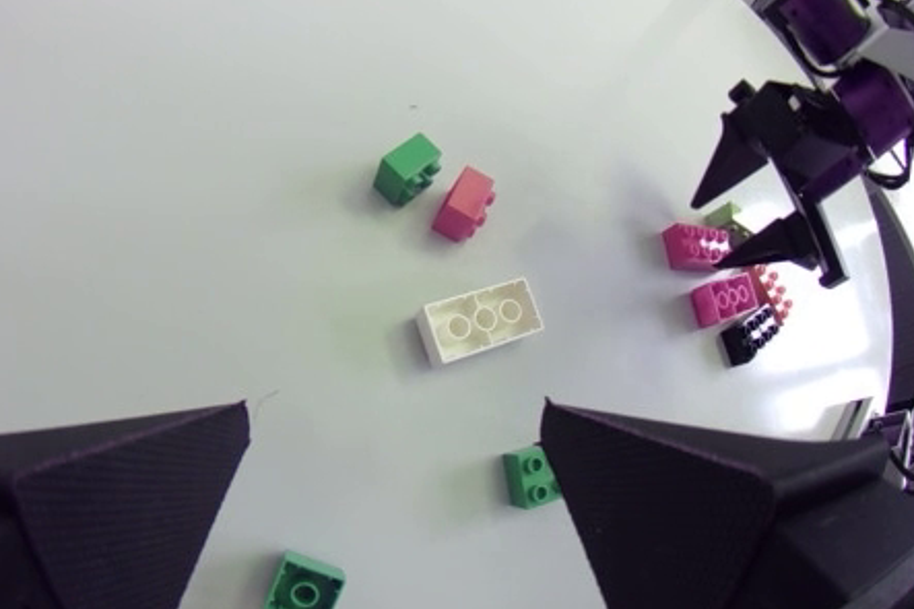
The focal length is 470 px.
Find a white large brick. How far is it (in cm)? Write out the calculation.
Location: (479, 323)
Edges: (469, 292), (489, 350)
Span in pixels = sqrt((489 - 469)^2 + (350 - 292)^2) = 61 px
Physical span: about 3.3 cm
Distance = focal length * physical span / span in pixels = 470 * 3.3 / 61 = 25.4 cm
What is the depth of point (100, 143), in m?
0.252
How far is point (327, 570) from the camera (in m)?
0.196
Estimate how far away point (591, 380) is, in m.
0.271
